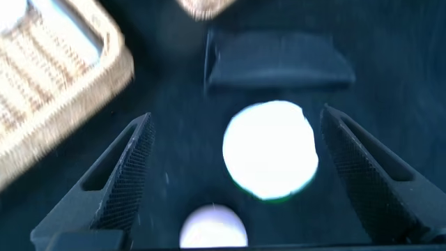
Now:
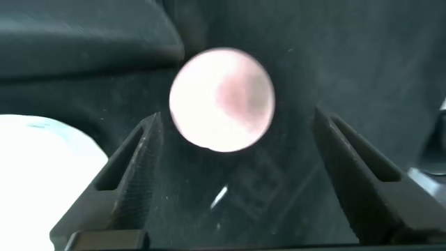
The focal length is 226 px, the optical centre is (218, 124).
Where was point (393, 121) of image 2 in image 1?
out of view
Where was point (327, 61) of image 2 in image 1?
[427, 94]
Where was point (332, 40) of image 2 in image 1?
[430, 81]
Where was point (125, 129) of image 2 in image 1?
[312, 119]
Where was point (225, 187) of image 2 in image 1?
hidden
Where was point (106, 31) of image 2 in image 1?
[327, 71]
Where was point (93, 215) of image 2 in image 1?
on the gripper
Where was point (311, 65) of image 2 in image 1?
[415, 95]
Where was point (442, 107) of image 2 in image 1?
out of view
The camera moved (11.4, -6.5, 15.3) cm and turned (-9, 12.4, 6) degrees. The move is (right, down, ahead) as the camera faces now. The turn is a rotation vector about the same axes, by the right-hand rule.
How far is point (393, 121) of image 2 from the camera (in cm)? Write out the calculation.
In image 1: out of view, so can't triangulate
Depth ≈ 25.6 cm
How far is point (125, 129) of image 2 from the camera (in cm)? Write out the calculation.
In image 1: (312, 119)
Lens distortion: small
Without the rotation = (312, 119) rotated by (9, -12.4, -6) degrees = (257, 77)
Disparity in x = 257 - 125 = 132 px
Pixels from centre = 257 - 218 = 39 px
Depth = (focal length · move right - pixels from centre · move ahead) / disparity = (226 · 11.4 - 39 · 15.3) / 132 = (2576.4 - 596.7) / 132 = 1979.7 / 132 = 15.0 cm
